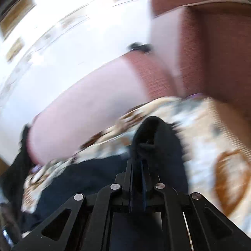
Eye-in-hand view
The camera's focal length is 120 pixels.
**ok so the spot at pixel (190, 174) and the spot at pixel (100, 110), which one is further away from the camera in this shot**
the spot at pixel (100, 110)

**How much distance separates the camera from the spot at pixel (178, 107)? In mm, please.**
306 mm

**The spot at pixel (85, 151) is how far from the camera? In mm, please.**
410 mm

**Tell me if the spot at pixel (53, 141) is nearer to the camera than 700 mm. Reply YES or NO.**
YES

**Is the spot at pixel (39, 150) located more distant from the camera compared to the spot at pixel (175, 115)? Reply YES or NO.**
YES

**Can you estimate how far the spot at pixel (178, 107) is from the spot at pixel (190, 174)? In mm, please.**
184 mm

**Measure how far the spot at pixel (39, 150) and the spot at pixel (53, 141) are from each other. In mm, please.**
122 mm

